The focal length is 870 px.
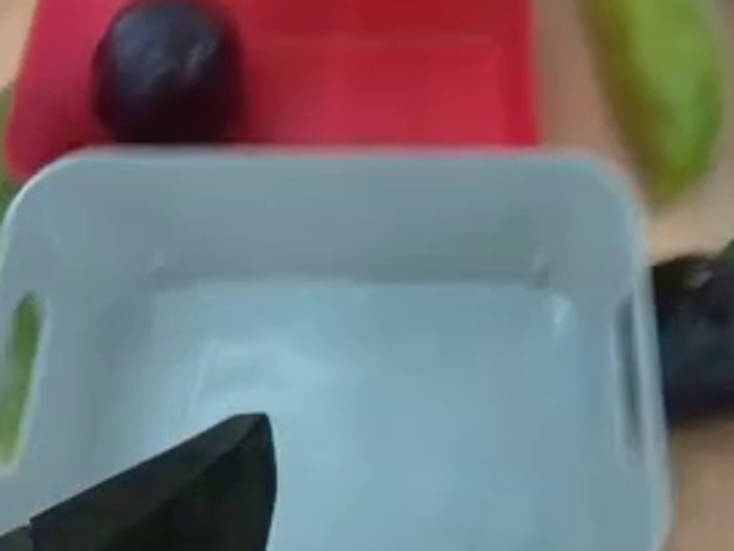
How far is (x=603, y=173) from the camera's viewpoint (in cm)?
27.0

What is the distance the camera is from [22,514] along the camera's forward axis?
276 mm

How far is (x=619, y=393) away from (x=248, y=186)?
13.9 cm

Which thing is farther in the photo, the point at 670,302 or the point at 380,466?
the point at 380,466

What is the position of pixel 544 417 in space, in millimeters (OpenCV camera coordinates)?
(66, 53, 315)

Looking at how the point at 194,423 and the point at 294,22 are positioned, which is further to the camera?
the point at 294,22

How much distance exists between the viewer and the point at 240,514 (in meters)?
0.098

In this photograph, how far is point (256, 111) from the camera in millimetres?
392

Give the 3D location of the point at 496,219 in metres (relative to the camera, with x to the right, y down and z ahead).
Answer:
(0.046, -0.020, 0.303)

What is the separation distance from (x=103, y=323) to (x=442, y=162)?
0.138 meters

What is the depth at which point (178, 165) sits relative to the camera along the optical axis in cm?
29.1

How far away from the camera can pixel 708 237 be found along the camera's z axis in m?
0.344

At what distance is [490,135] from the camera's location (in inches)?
14.85

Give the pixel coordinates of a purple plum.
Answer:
(165, 63)

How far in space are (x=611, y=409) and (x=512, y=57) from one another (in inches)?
7.08

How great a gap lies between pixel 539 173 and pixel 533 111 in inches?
3.47

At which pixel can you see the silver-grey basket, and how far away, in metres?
(334, 391), 0.330 metres

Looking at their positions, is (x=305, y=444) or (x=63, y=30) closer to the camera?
(x=305, y=444)

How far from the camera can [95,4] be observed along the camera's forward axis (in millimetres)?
366
